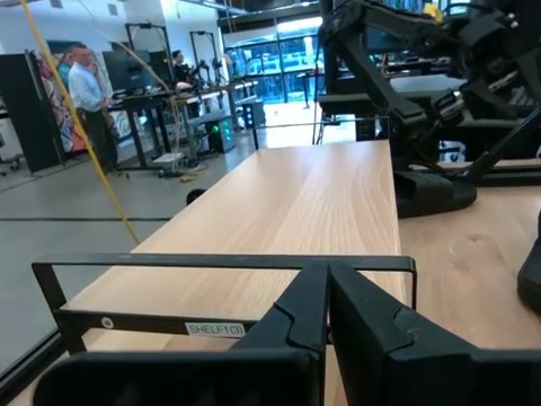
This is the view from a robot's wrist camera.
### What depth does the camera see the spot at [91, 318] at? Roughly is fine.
20 centimetres

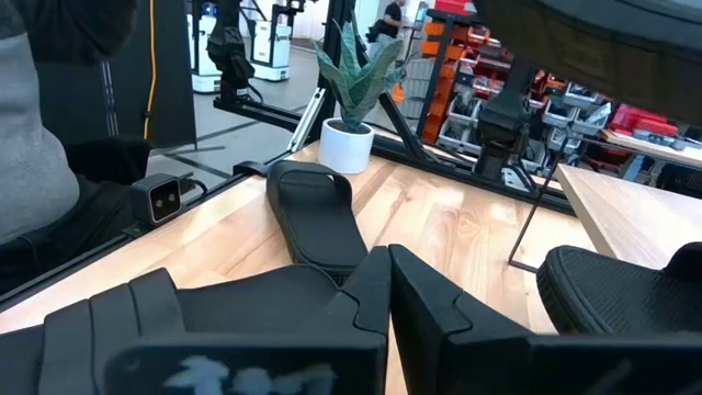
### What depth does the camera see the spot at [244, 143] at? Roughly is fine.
259 centimetres

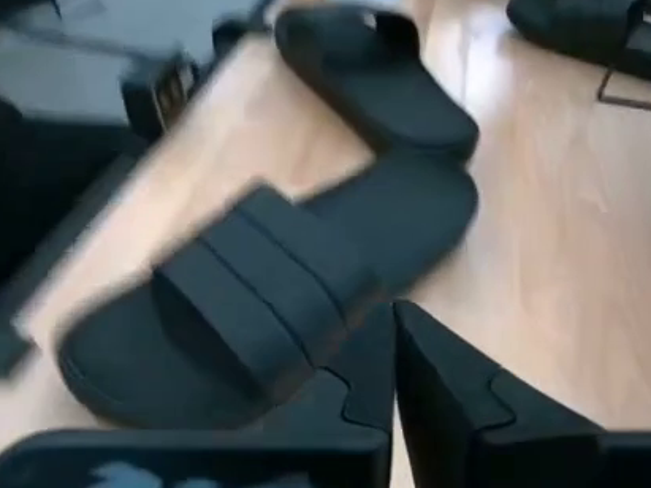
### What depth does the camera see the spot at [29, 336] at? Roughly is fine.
28 centimetres

